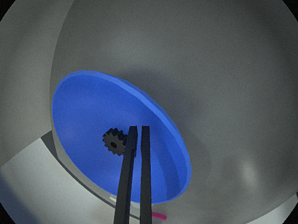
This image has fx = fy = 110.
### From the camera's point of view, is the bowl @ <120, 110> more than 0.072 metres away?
Yes

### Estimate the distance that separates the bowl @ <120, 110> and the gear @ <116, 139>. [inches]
The distance is about 1.5 inches.

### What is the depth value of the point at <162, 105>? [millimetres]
The camera is 116 millimetres from the point at <162, 105>.

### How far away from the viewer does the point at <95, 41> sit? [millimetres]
The depth is 108 millimetres.

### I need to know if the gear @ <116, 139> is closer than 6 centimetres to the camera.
No

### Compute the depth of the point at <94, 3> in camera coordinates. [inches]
3.3 inches, roughly.

